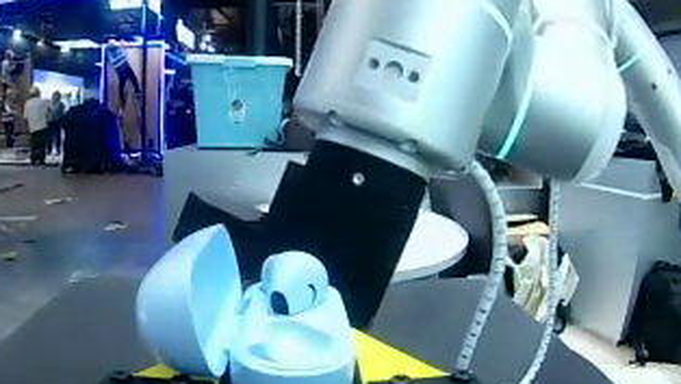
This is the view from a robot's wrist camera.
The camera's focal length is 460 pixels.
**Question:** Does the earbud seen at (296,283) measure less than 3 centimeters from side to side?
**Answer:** yes

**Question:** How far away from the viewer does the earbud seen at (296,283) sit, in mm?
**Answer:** Its depth is about 97 millimeters.

